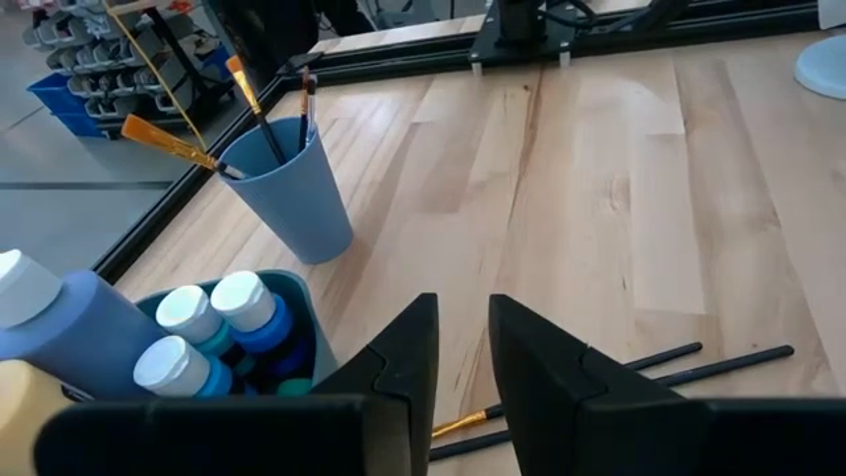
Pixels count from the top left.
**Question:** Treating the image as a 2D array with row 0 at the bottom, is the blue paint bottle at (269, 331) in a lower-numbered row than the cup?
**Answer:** yes

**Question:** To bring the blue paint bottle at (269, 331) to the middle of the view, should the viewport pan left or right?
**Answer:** left

